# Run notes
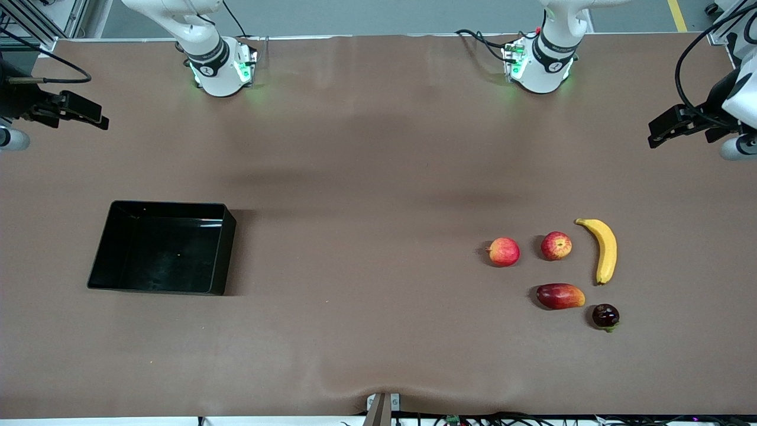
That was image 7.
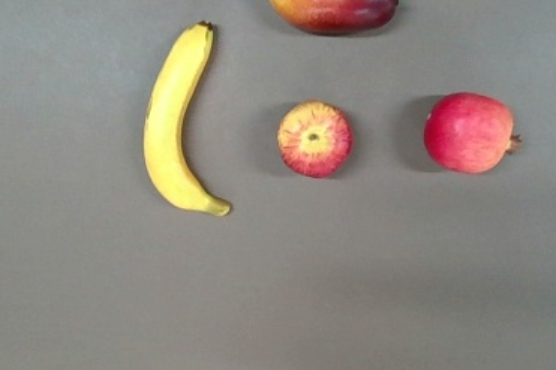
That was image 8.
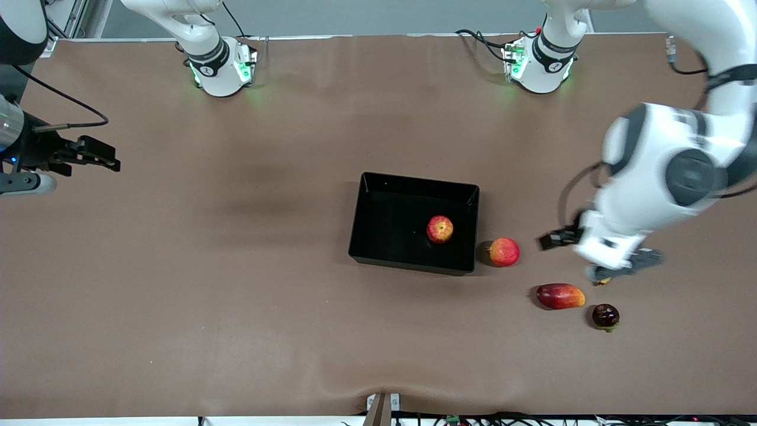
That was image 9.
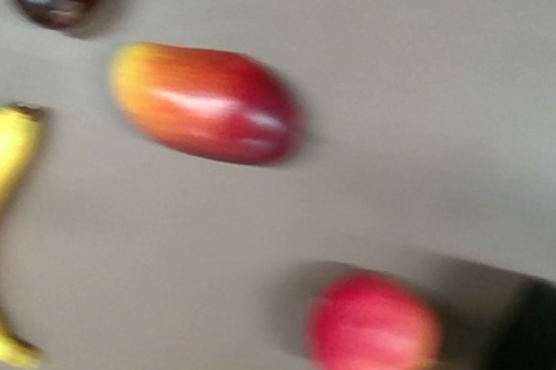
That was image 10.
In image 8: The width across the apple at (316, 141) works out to 7 centimetres.
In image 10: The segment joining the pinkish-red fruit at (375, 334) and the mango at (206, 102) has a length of 17 centimetres.
